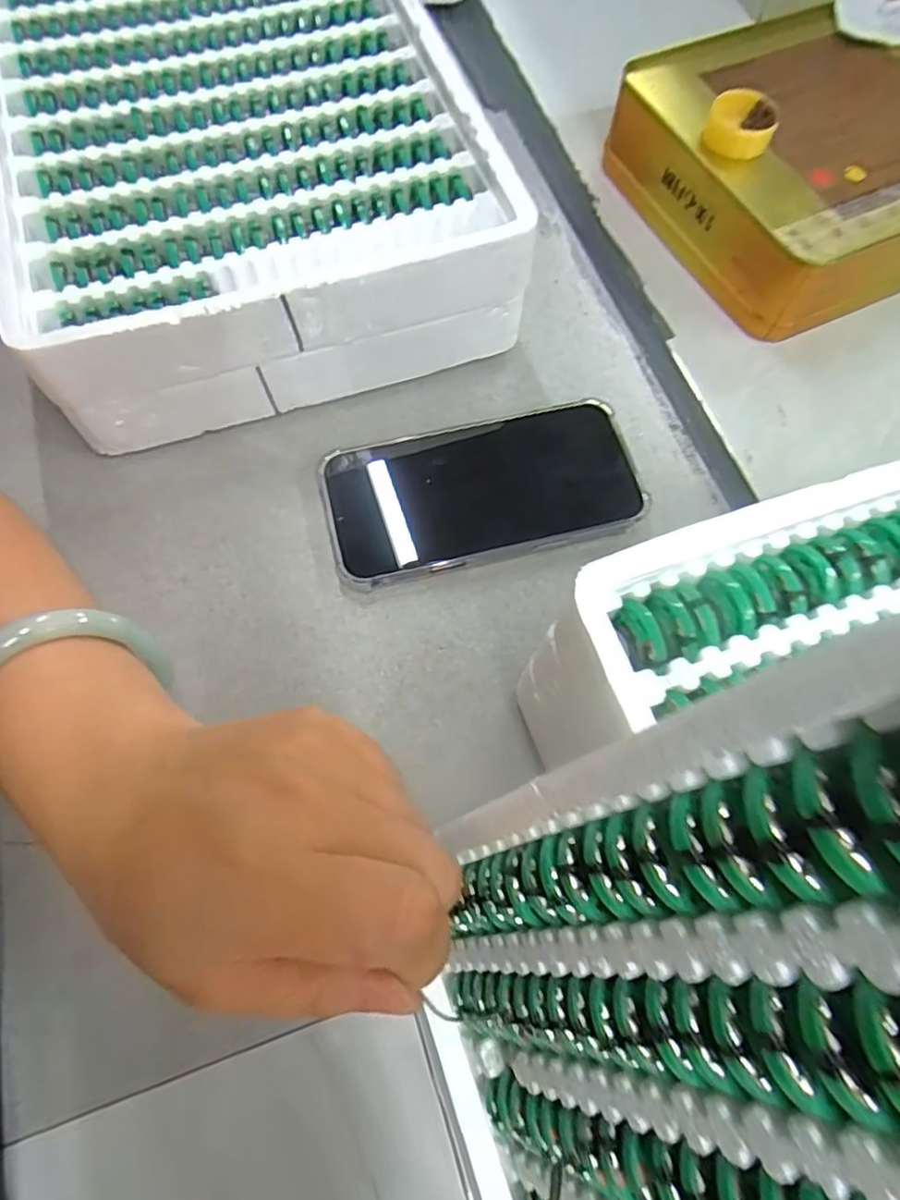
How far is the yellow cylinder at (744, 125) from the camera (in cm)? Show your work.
Opposite edges: (703, 125), (778, 125)
Real size ≈ 4.5 cm
Apparent size = 778 - 703 = 75 px
Focal length ≈ 640 px
Depth = focal length * real size / apparent size = 640 * 4.5 / 75 = 38.4 cm
